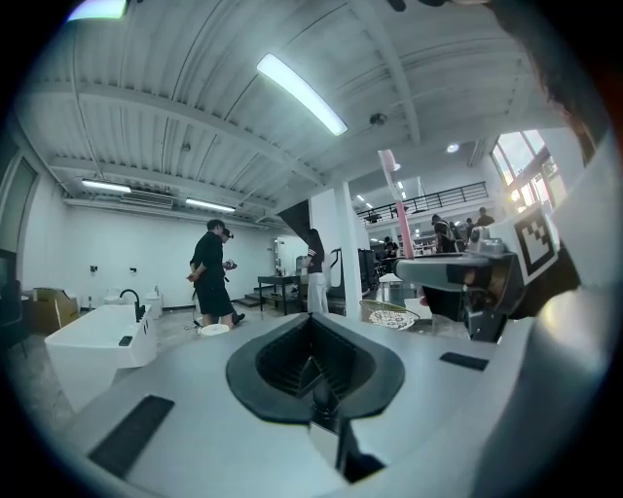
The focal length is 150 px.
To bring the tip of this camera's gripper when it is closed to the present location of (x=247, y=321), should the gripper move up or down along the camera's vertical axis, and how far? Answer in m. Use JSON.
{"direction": "down", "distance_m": 1.474}

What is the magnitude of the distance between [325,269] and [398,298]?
1611mm

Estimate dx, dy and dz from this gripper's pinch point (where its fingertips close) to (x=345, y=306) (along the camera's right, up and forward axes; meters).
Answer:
(0.590, -1.008, 2.261)

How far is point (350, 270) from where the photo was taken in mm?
2319

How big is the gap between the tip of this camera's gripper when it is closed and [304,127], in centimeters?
228.5

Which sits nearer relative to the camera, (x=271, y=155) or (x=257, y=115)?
(x=257, y=115)

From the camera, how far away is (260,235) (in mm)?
5091

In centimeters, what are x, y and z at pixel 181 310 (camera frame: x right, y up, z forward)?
(-337.6, -172.7, 292.7)

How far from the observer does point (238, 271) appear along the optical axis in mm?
4372

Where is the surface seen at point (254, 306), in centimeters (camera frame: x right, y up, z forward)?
(-146.3, -162.6, 355.6)

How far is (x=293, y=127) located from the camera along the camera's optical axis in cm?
166.7

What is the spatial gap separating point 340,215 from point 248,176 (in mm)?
1944

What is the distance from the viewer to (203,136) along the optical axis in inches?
59.15

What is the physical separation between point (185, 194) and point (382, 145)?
4162 mm

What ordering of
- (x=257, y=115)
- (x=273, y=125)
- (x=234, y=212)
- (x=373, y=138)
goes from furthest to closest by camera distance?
1. (x=234, y=212)
2. (x=373, y=138)
3. (x=273, y=125)
4. (x=257, y=115)

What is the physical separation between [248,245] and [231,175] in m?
2.673

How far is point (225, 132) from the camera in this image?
1.367 m

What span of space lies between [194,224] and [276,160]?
3.169 metres

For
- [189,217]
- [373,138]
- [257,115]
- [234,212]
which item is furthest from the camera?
[234,212]

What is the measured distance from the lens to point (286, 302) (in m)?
2.899

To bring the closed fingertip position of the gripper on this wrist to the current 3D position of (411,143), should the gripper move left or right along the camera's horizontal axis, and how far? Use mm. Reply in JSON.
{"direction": "right", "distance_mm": 1577}

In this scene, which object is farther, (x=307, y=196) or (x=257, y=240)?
(x=257, y=240)

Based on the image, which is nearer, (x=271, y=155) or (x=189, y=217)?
(x=271, y=155)

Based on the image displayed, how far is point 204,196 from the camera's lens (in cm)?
302.2

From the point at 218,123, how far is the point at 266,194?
2.181 metres

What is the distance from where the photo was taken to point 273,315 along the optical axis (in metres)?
2.916

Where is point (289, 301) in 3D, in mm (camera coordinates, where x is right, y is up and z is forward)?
(-432, -1173, 2945)
